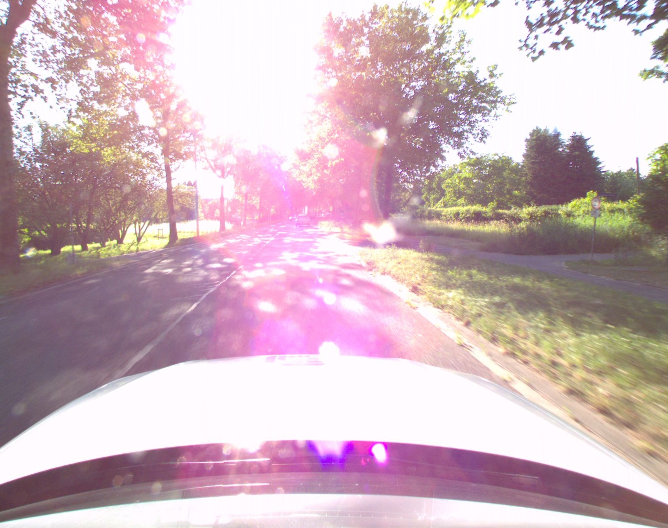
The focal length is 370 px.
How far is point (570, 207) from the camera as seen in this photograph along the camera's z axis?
107 ft

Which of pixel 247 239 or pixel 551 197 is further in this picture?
pixel 551 197

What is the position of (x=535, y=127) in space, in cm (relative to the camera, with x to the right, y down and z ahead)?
(3801, -2617, 7411)

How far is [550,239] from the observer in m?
23.8

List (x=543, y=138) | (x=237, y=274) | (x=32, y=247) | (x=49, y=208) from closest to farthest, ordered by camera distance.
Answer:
(x=237, y=274)
(x=49, y=208)
(x=32, y=247)
(x=543, y=138)

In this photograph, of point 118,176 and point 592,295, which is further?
point 118,176

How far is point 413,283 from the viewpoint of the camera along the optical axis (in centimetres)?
768

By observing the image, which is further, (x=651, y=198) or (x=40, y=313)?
(x=651, y=198)

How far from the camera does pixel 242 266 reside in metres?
11.2

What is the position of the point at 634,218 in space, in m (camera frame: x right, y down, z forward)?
(12.53, -2.02, 17.36)

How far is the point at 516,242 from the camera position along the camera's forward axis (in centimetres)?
2420

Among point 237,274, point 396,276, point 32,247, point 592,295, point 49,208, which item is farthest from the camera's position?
point 32,247

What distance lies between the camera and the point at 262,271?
1013 centimetres

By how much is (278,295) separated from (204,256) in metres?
7.75

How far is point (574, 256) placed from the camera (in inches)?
861

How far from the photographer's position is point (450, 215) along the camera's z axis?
165ft

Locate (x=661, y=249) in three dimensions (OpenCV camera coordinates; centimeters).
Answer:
(1357, -77, 1755)

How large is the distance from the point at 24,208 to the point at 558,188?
68386 millimetres

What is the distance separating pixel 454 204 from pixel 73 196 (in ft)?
159

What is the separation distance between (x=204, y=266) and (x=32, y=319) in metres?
5.74

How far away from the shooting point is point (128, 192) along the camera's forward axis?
26307 mm

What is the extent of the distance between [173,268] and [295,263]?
370cm

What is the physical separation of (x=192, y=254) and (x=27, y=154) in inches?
723
